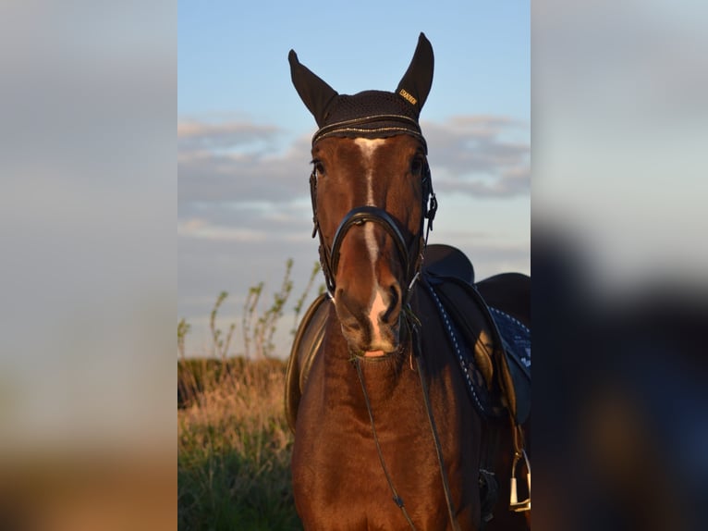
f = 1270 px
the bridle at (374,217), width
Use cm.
The bridle at (374,217): about 23.8 cm.
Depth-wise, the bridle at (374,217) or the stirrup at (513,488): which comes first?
the bridle
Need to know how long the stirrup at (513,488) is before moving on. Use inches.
Roughly 6.3 in.
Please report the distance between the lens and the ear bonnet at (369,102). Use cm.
The depth is 257.6 cm.
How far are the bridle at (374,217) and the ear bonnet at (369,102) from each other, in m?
Close to 0.311 m.
